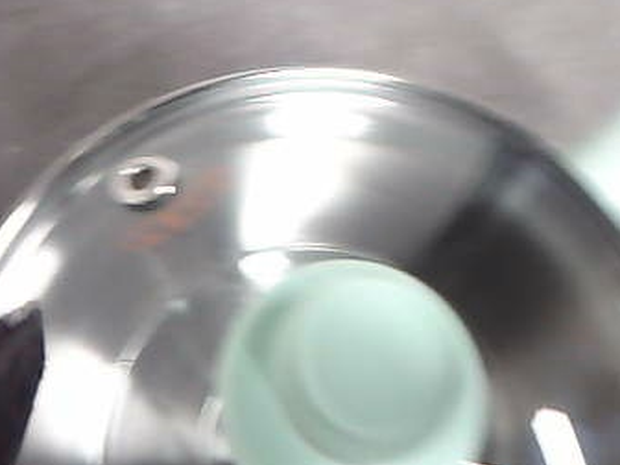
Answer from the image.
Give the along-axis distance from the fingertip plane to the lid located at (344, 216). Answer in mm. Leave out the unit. 88
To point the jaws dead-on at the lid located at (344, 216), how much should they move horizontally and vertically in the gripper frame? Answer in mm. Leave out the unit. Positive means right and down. (-2, 26)
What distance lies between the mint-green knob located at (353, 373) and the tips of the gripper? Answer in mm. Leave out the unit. 16
